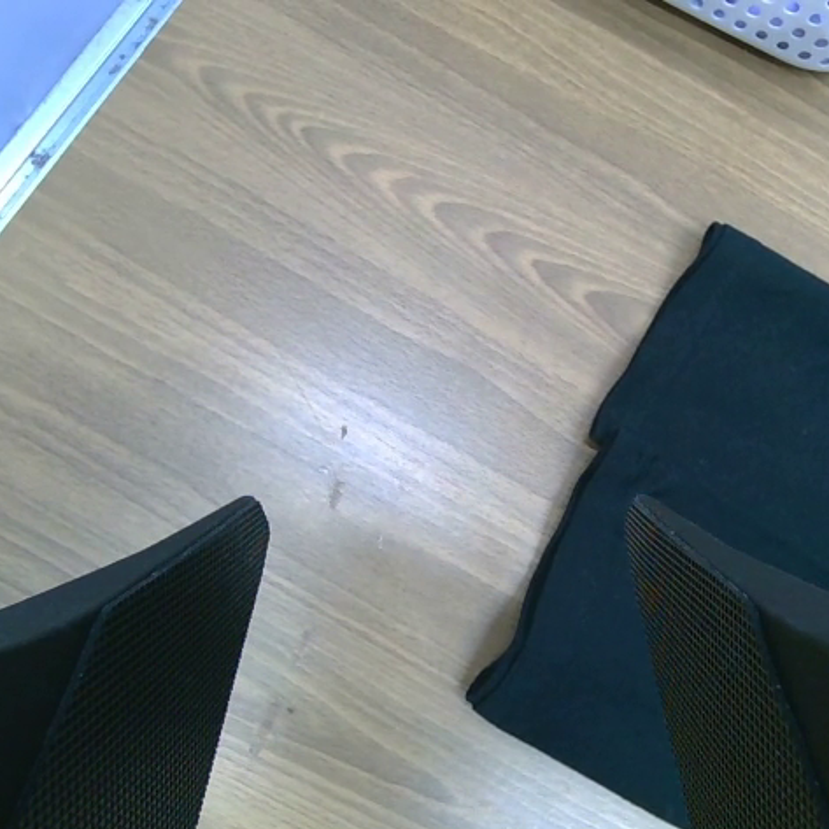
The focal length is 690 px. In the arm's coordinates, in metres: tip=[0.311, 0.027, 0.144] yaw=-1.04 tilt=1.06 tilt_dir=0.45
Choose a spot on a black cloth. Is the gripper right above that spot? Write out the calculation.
Black cloth: at (784, 416)
Where the gripper would land: (412, 524)
Gap right in the image ≈ 0.167 m
Gap up in the image ≈ 0.048 m
Image right, in the arm's axes = (cos(yaw), sin(yaw)) = (cos(-1.04), sin(-1.04)) = (0.506, -0.862)
Image up, in the arm's axes = (-sin(yaw), cos(yaw)) = (0.862, 0.506)
Move = gap right · image right + gap up · image up = 0.167 · (0.506, -0.862) + 0.048 · (0.862, 0.506) = (0.126, -0.120) m
Goal = tip + move = (0.311, 0.027) + (0.126, -0.120) = (0.437, -0.093) m
Length of the move = √(0.126² + (-0.120)²) = 0.174 m
Lined up (within 0.02 m)? 0.174 ≥ 0.02, so no
